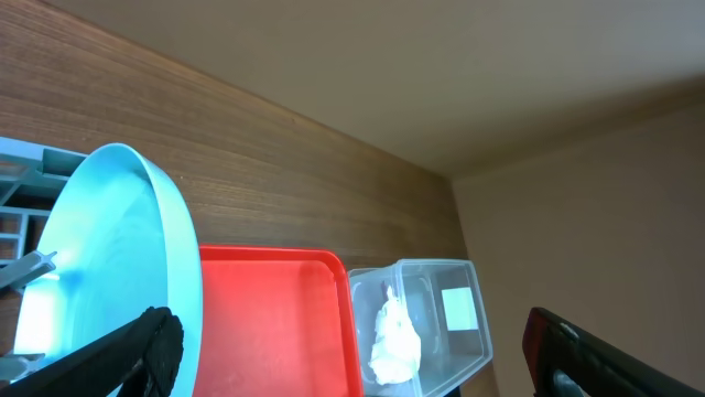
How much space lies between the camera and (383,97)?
55.0cm

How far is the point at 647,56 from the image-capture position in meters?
0.551

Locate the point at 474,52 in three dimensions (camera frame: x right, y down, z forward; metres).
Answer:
(0.161, -0.196, 0.473)

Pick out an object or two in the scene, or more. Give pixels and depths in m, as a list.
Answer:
- plate [110, 265]: 0.203 m

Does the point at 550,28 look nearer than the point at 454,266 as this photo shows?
Yes

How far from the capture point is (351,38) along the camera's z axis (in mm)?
410

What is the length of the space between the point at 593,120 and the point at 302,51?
2.205 feet

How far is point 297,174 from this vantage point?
1.703ft

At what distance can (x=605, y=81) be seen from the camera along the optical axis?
0.603 metres

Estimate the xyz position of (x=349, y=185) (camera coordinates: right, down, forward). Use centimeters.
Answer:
(-0.6, -2.4, 62.1)

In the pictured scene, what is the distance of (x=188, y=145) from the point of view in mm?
389

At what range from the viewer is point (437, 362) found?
0.616m

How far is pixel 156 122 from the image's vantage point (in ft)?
1.201

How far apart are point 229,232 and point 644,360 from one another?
888mm

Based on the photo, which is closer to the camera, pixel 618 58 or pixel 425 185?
pixel 618 58

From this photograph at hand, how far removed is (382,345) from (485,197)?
0.624 m

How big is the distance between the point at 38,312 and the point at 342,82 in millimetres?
404

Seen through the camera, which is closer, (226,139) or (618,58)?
(226,139)
